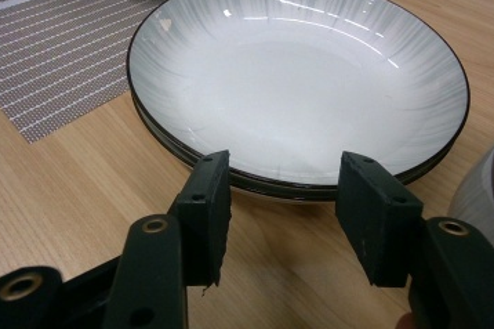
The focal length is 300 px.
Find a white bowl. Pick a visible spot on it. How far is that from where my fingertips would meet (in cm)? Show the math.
Where the fingertips would meet: at (278, 180), depth ~ 11.2 cm
White bowl: at (289, 80), depth ~ 19.1 cm
Forward = object depth - fingertip depth = 19.1 - 11.2 = 7.9 cm
Right of the fingertips ~ 1.3 cm
Down from the fingertips ~ -5.8 cm
Distance = sqrt(forward**2 + right**2 + down**2) = sqrt(7.9**2 + 1.3**2 + (-5.8)**2) = 9.9 cm
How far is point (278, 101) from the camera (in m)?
0.180
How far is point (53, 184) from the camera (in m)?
0.150
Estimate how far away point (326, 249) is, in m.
0.138
